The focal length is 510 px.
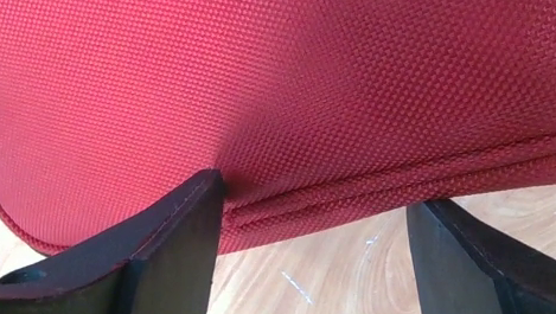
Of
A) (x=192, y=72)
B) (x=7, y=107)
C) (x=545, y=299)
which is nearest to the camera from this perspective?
(x=545, y=299)

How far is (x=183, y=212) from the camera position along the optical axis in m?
0.11

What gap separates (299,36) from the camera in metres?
0.12

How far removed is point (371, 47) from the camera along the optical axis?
11.4cm

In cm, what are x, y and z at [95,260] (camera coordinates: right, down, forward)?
(-3.0, 1.7, 8.7)

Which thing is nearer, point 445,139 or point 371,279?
point 445,139

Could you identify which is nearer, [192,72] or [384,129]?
[384,129]

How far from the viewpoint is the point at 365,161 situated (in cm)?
12.4

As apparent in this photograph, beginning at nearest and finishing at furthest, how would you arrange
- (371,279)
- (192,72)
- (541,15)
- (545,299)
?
(545,299)
(541,15)
(192,72)
(371,279)

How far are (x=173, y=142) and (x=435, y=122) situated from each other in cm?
7.6

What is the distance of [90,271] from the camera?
0.268 ft

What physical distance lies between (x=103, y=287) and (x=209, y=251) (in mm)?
62

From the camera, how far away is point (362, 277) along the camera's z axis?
0.25 metres

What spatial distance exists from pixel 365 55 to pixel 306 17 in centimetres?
1.7

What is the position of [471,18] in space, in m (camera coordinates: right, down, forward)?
(0.040, -0.029, 0.101)

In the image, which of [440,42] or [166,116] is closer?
[440,42]

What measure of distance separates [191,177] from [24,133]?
7.6 centimetres

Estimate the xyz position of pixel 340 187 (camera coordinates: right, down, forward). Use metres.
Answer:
(0.016, 0.008, 0.129)

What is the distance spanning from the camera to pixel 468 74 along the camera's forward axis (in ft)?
0.34

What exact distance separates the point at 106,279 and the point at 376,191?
0.07m

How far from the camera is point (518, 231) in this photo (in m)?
0.20

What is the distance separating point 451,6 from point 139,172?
0.343 ft

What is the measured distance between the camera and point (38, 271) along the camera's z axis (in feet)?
0.27
